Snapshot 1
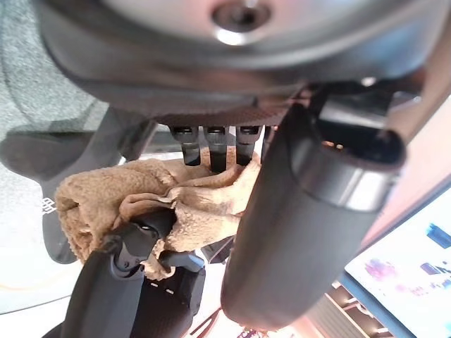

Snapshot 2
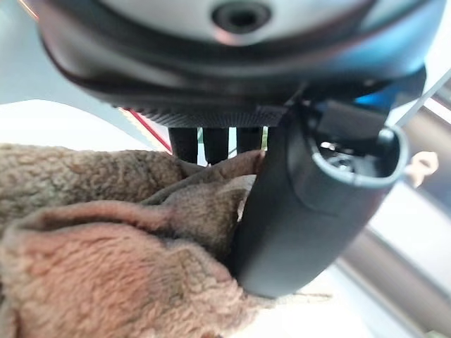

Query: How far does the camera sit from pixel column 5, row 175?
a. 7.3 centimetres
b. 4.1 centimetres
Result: a
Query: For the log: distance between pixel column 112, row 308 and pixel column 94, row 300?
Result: 0.7 centimetres
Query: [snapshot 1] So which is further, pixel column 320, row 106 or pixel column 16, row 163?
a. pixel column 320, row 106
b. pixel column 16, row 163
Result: b
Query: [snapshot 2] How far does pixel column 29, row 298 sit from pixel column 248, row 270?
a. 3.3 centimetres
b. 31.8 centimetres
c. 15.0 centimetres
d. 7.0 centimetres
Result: d
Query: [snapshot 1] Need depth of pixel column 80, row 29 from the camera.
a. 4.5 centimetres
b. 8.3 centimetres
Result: a
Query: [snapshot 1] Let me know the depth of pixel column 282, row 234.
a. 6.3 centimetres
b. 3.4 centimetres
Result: a
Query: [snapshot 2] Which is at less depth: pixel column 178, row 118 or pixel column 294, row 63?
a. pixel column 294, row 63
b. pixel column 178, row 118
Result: a
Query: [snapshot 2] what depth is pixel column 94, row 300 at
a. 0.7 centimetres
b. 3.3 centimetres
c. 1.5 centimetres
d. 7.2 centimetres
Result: d
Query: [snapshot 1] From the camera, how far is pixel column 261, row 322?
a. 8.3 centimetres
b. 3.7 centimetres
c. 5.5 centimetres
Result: a
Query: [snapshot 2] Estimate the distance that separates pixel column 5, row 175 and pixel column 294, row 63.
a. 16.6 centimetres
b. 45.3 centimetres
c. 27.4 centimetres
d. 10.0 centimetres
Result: d
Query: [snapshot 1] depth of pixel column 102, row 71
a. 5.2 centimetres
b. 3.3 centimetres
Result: a
